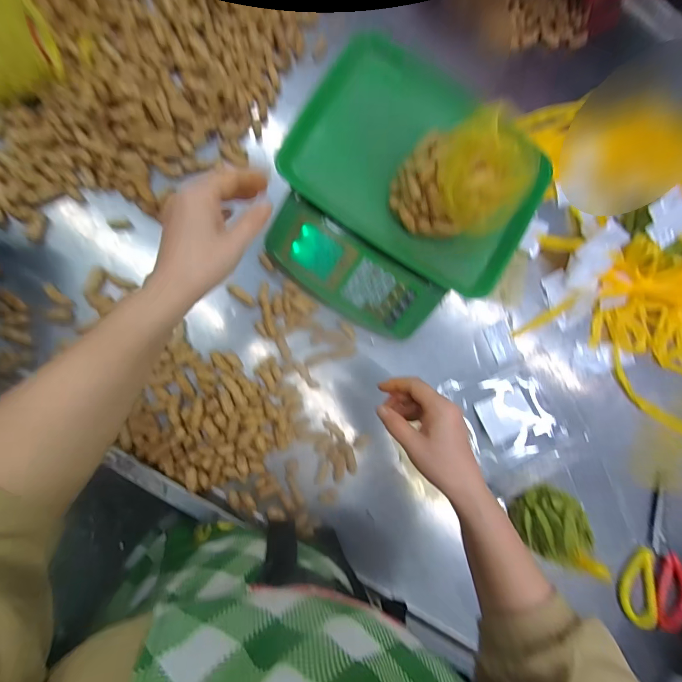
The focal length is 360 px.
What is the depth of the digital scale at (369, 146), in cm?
46.1
